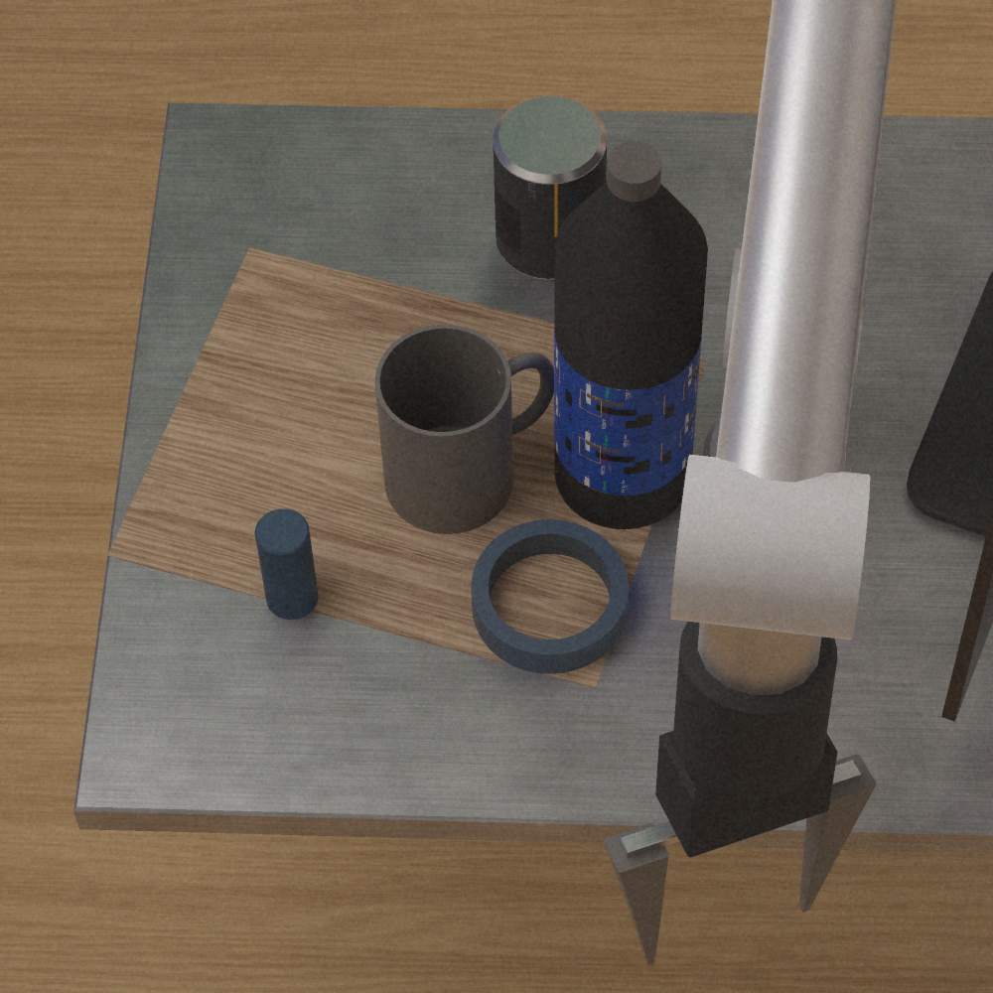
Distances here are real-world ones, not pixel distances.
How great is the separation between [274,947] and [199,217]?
2.403 ft

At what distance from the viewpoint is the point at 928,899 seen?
2.380 metres

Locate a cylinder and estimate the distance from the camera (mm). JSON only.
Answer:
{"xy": [287, 563], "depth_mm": 1680}

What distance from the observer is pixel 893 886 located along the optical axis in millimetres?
2387

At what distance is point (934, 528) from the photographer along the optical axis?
1.767m

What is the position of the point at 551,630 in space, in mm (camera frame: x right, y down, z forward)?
(34, 83, 1731)

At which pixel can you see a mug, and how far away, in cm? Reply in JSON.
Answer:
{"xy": [449, 399], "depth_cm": 178.4}

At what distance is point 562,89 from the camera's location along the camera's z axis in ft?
9.437

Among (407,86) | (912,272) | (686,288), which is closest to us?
(686,288)

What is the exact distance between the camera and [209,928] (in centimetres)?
237.7

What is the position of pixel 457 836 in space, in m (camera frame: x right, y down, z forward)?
(-0.024, 0.205, 1.682)

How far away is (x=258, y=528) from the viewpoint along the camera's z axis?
1680 millimetres

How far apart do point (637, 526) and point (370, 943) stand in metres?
0.726

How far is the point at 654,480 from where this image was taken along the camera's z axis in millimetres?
1728

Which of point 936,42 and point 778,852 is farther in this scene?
point 936,42

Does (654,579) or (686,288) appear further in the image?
(654,579)

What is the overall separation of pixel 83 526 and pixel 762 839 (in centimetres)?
109.1

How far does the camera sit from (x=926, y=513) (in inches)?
69.61

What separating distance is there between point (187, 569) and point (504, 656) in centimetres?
21.2
